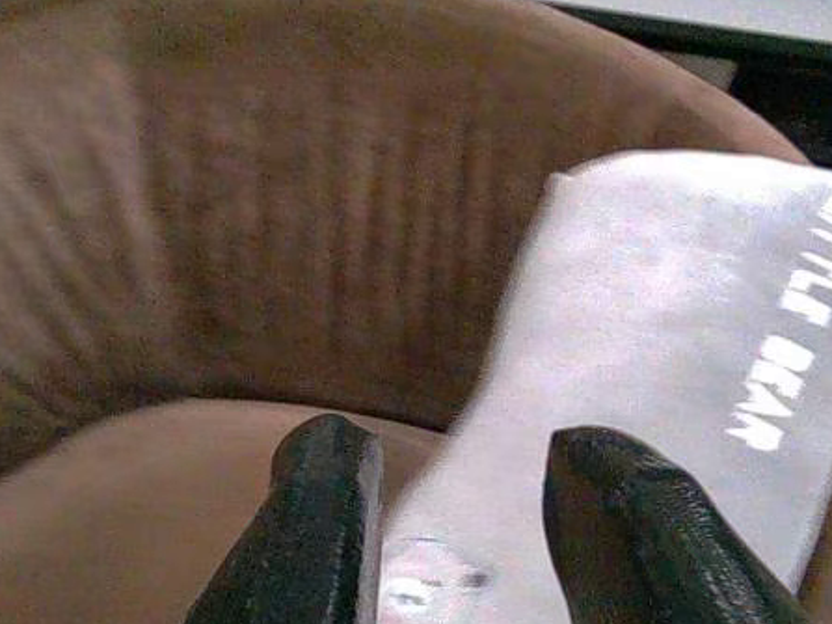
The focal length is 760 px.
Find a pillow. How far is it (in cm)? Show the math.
Location: (708, 304)
Endpoints: (488, 363), (818, 528)
Size in the image = sqrt((818 - 488)**2 + (528 - 363)**2) = 369 px
True size ~ 21.0 cm
Depth = focal length * true size / size in the image = 760 * 21.0 / 369 = 43.3 cm
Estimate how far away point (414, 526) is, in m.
0.465
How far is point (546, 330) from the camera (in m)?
0.470
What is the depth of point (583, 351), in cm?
44.5
